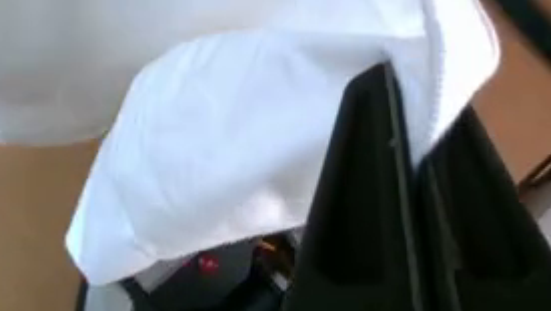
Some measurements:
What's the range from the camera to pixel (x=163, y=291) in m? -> 1.04
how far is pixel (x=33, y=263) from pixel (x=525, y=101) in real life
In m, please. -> 1.13
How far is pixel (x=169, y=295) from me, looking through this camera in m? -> 1.04
